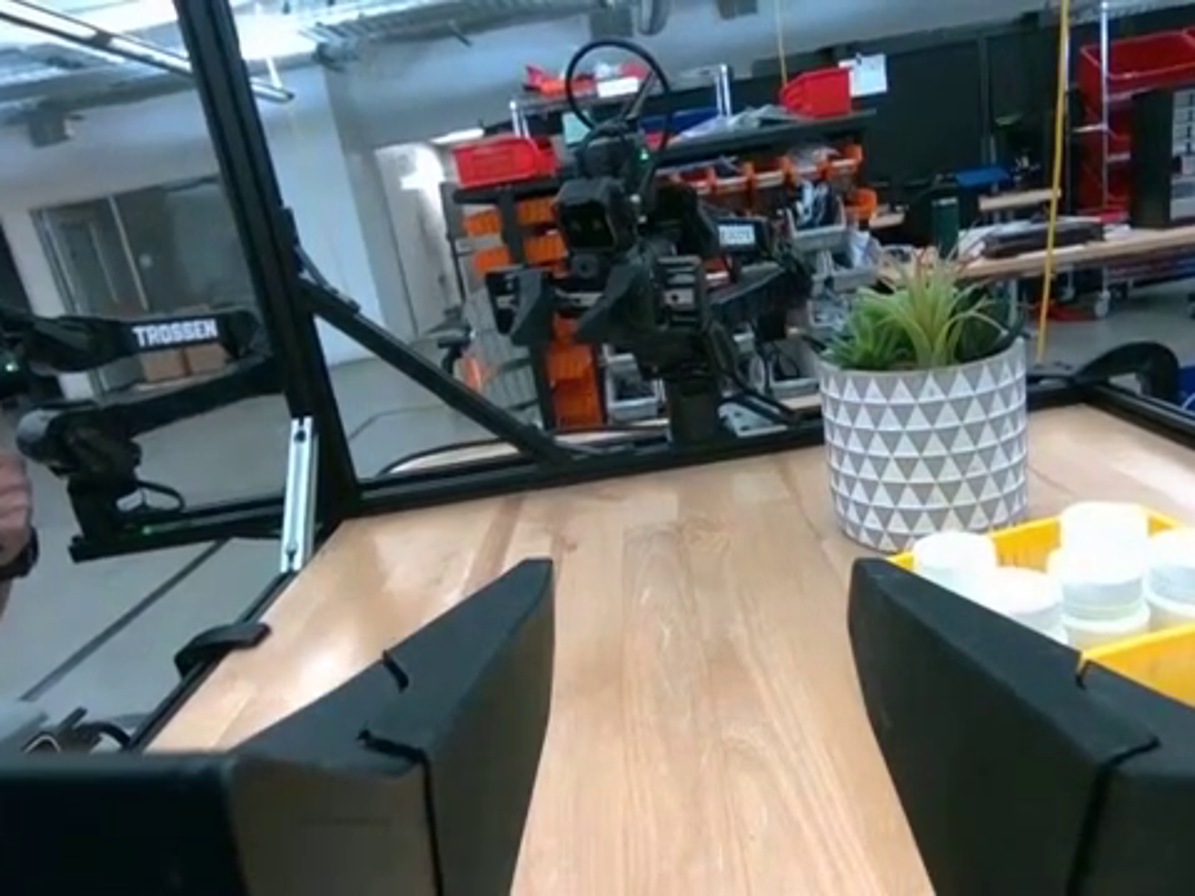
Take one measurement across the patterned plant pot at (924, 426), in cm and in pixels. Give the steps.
Real size ≈ 12.4 cm
Edge pixels: (830, 461), (1025, 439)
Apparent size = √((1025 − 830)² + (461 − 439)²) = 196 px
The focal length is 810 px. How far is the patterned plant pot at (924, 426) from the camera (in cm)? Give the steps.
Depth = focal length × real size ÷ apparent size = 810 × 12.4 ÷ 196 = 51.2 cm
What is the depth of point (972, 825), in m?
0.07
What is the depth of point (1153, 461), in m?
0.60
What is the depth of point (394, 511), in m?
0.79
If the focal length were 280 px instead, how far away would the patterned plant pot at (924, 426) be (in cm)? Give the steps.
Depth = focal length × real size ÷ apparent size = 280 × 12.4 ÷ 196 = 17.7 cm
